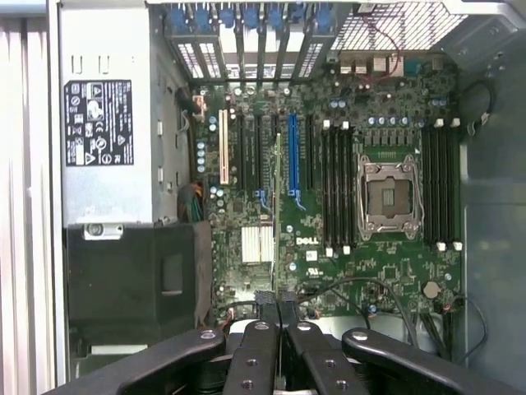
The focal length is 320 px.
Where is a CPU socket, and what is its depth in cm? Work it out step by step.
Position in the image: (389, 197)
Opposite edges: (389, 163), (390, 232)
Size in the image = √((390 − 389)² + (232 − 163)²) = 69 px
Physical size ≈ 8.3 cm
Depth = focal length × physical size / size in the image = 320 × 8.3 / 69 = 38.5 cm
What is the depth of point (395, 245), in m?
0.394
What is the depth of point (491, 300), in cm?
34.7
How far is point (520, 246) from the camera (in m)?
0.307
